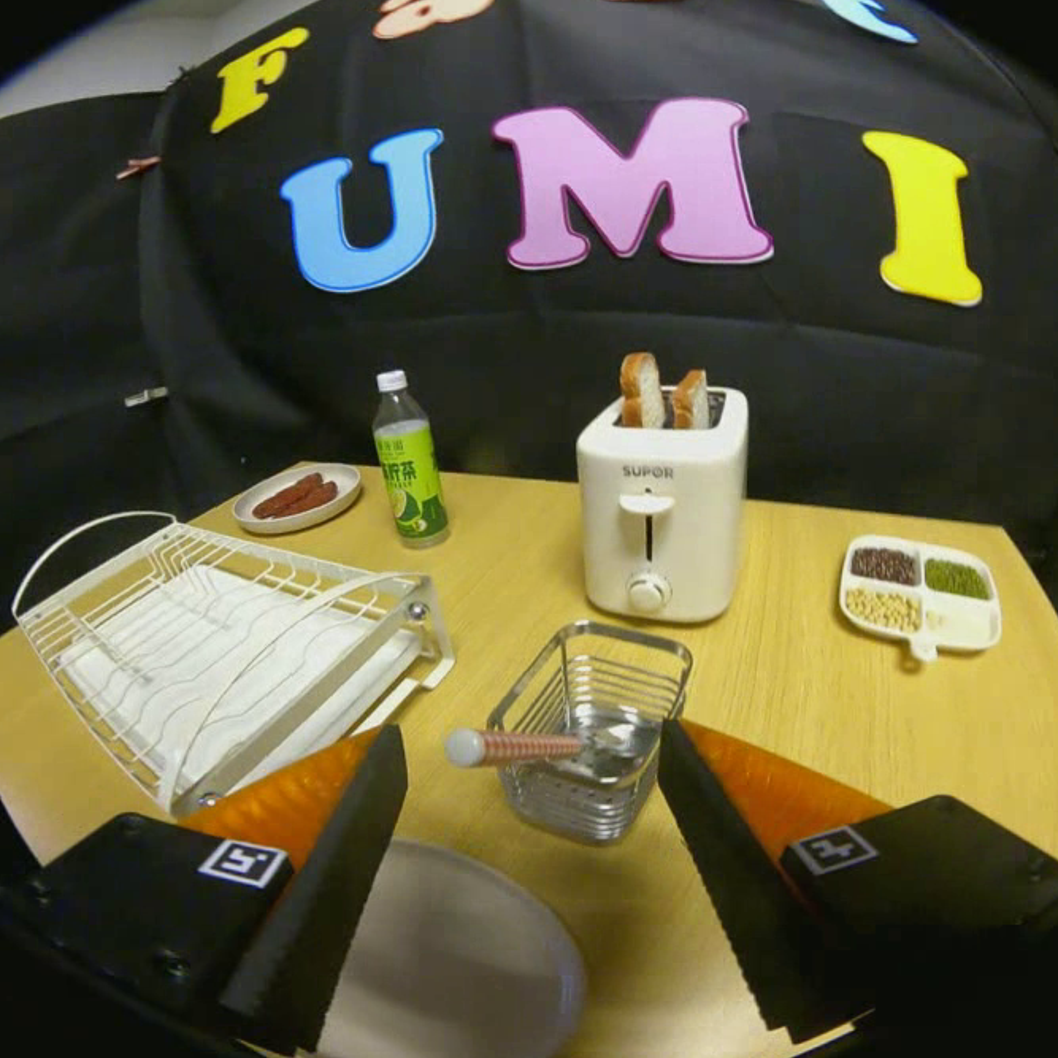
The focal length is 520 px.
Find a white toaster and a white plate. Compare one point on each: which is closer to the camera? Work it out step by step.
White toaster: pixel (657, 471), depth ≈ 33.9 cm
White plate: pixel (340, 471), depth ≈ 76.1 cm
Compare the depths: 33.9 < 76.1
Answer: white toaster
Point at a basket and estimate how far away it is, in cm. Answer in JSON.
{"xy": [594, 682], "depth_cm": 29.8}
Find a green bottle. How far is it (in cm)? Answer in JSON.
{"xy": [403, 440], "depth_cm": 49.7}
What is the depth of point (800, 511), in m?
0.544
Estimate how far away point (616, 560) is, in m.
0.392
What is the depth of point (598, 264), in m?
0.583
